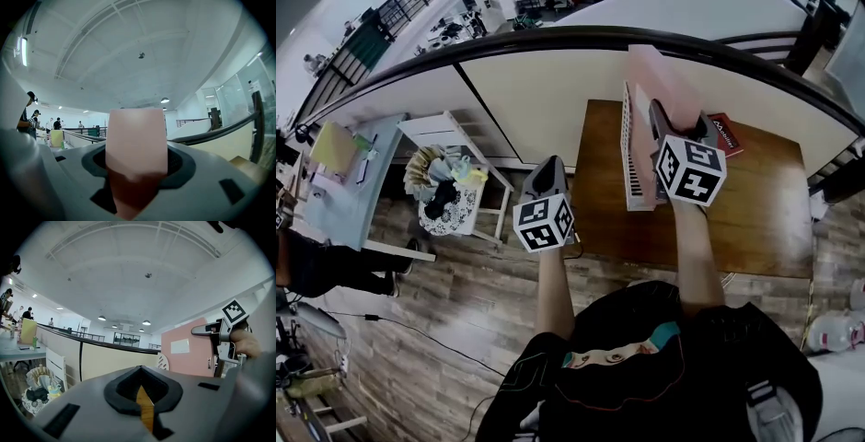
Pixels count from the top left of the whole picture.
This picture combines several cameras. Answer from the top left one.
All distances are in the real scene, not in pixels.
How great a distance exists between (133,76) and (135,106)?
3851 millimetres

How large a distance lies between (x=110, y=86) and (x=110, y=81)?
37.6cm

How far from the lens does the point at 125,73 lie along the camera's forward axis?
283.3 cm

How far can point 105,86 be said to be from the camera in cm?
345.3

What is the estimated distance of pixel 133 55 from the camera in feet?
6.63

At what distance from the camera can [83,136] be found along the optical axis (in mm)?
764

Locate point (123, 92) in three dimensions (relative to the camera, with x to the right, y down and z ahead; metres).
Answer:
(-0.970, -1.161, 4.264)

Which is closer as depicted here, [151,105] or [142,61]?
[142,61]

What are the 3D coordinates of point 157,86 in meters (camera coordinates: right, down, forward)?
(1.227, -1.426, 3.941)

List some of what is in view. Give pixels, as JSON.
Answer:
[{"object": "sheet", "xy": [136, 138]}]

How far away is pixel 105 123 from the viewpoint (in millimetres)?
5177

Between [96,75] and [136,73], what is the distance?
191.8 centimetres

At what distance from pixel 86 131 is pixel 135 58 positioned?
535.3 centimetres

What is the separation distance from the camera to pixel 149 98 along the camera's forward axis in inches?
215.23

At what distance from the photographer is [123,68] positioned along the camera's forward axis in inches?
99.95

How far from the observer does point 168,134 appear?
6353mm

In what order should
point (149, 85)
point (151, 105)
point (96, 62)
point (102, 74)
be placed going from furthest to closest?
1. point (151, 105)
2. point (149, 85)
3. point (102, 74)
4. point (96, 62)

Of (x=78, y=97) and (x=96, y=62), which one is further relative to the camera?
(x=78, y=97)
